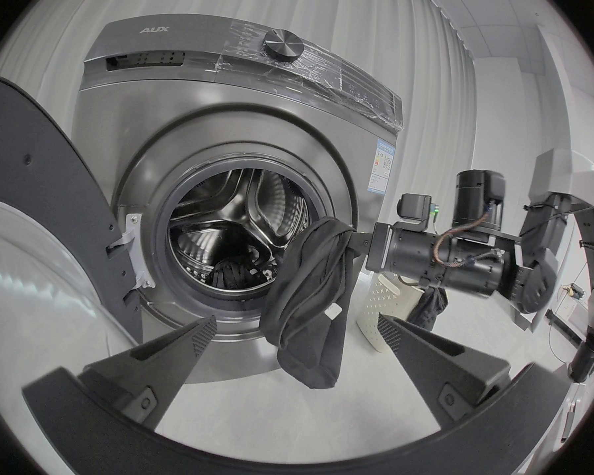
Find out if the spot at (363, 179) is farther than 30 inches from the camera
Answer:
No.
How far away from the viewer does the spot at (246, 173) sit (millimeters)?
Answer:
~491 millimeters.
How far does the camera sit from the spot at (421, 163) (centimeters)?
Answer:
~98.1 centimeters.
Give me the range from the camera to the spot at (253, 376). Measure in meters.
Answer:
~0.457 meters.
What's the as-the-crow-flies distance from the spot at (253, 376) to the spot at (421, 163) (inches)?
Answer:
~58.8 inches.
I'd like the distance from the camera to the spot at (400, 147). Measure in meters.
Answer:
~0.847 meters.
